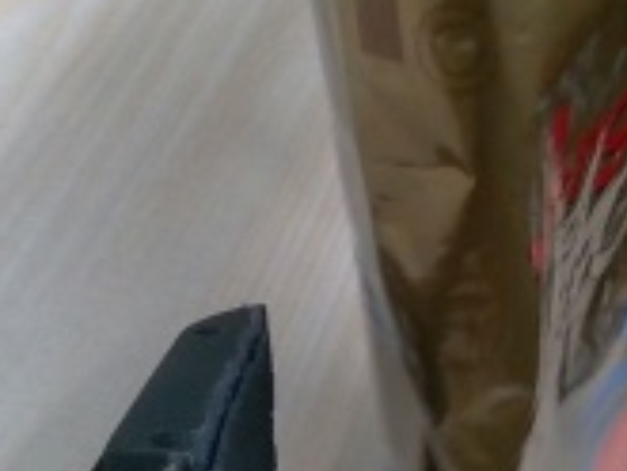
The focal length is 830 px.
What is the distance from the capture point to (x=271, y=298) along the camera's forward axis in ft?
0.588

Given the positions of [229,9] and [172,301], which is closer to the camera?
[172,301]

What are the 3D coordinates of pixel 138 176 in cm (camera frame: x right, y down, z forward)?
(-3.9, -1.3, 19.3)

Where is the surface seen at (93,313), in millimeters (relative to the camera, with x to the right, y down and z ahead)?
(-43, 16, 167)

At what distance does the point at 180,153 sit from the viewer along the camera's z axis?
201 mm

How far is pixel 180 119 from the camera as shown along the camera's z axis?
0.208 m

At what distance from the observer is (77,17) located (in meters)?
0.224

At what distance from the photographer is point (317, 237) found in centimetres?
19.3

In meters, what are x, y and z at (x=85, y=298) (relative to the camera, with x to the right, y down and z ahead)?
(-0.045, 0.013, 0.169)

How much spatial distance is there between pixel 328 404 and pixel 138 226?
5.7 centimetres

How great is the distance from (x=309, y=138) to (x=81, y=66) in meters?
0.058

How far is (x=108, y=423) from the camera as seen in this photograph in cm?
15.2

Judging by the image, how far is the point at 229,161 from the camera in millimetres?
203

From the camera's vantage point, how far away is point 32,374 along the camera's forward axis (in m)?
0.156

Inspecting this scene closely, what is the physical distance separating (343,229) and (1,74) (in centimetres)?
8.8

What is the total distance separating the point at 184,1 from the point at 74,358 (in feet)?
0.390

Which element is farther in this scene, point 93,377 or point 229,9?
point 229,9

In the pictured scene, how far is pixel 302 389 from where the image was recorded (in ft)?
0.545

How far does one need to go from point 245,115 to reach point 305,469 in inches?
3.80

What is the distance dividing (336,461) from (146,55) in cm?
11.9
